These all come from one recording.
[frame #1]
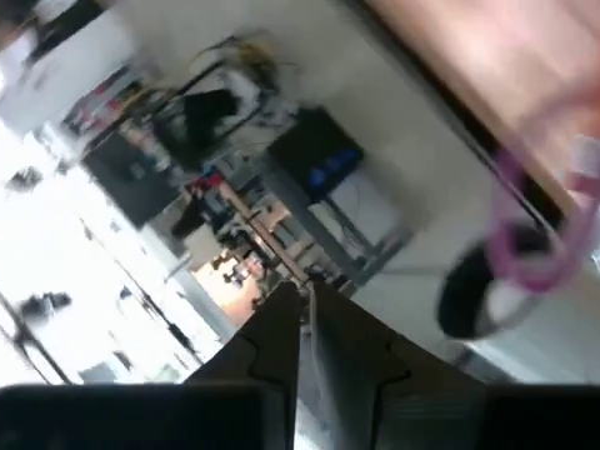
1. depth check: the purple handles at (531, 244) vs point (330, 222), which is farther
Point (330, 222) sits farther back.
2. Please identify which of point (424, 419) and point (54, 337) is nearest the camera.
Looks like point (424, 419).
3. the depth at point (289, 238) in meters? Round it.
The depth is 3.0 metres.
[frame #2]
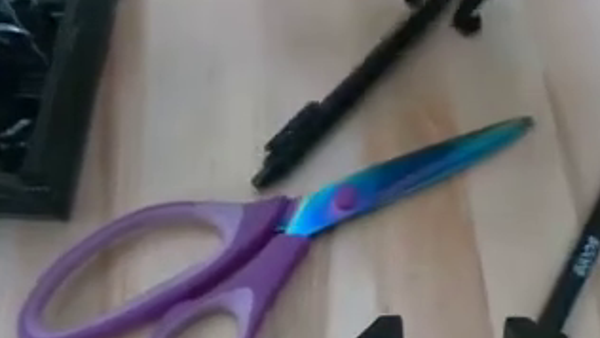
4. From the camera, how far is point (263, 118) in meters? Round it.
Point (263, 118) sits about 0.3 metres away.
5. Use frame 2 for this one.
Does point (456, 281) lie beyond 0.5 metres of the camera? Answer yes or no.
No
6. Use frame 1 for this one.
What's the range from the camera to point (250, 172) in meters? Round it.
About 3.1 metres from the camera.
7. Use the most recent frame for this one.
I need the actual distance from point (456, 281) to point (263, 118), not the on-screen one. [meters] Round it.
Roughly 0.1 metres.
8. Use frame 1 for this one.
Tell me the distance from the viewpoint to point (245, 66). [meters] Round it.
Maybe 3.0 metres.
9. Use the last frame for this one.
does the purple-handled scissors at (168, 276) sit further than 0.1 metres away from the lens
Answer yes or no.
Yes
